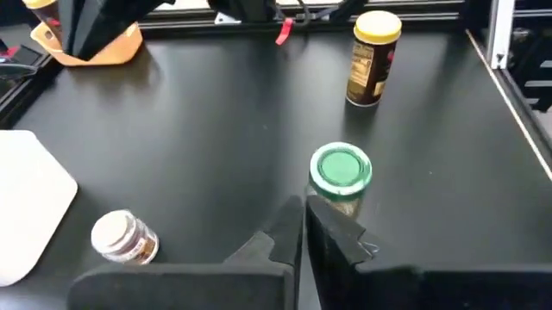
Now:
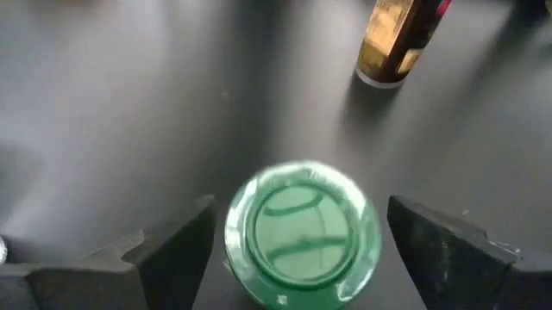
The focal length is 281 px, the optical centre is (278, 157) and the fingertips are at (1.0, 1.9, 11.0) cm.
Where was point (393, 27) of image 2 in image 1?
[365, 70]
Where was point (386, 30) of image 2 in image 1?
[361, 72]
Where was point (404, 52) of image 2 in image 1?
[374, 84]
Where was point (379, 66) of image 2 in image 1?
[362, 94]
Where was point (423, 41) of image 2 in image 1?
[385, 75]
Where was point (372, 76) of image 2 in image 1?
[358, 101]
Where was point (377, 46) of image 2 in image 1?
[358, 82]
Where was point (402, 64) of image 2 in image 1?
[375, 90]
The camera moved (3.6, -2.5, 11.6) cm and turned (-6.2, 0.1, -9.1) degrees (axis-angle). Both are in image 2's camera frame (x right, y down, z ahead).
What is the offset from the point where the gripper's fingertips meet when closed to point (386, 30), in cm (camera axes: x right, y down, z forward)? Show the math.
Same point in image 1: (361, 72)
Lens distortion: small
With the camera's turn undone = (361, 72) rotated by (6.2, -0.1, 9.1) degrees = (379, 53)
Shift in y = 53 − 30 = 23 px
Pixels from centre = 53 − 157 = -104 px
Depth = (focal length × move down − pixels from centre × move ahead) ÷ shift = (281 × (-2.5) − (-104) × 11.6) ÷ 23 = (-702.5 − (-1206.4)) ÷ 23 = 503.9 ÷ 23 = 21.9 cm
Right of the camera ≈ 8.5 cm
Down from the camera ≈ -10.1 cm
Offset = (right, down, depth) − fingertips = (8.5, -10.1, 21.9) − (1.0, 1.9, 11.0) = (7.5, -12.0, 10.9) cm
Between the fingers? no
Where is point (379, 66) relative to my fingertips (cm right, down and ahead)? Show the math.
Same point in image 1: (362, 94)
Lens distortion: small
With the camera's turn undone = (362, 94) rotated by (6.2, -0.1, 9.1) degrees = (375, 76)
Shift in y = 76 − 66 = 10 px
Pixels from centre = 76 − 157 = -81 px
Depth = (focal length × move down − pixels from centre × move ahead) ÷ shift = (281 × (-2.5) − (-81) × 11.6) ÷ 10 = (-702.5 − (-939.6)) ÷ 10 = 237.1 ÷ 10 = 23.7 cm
Right of the camera ≈ 8.7 cm
Down from the camera ≈ -7.8 cm
Offset = (right, down, depth) − fingertips = (8.7, -7.8, 23.7) − (1.0, 1.9, 11.0) = (7.7, -9.7, 12.7) cm
Between the fingers? no
